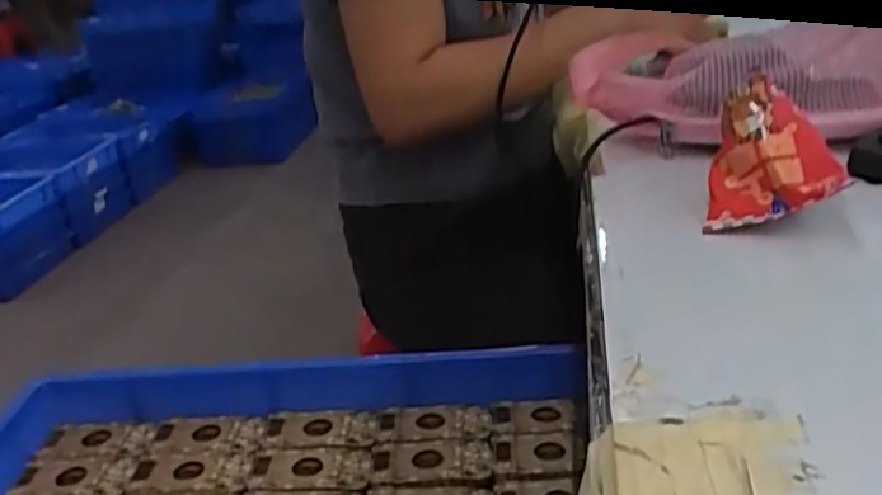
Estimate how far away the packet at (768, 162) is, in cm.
52.7
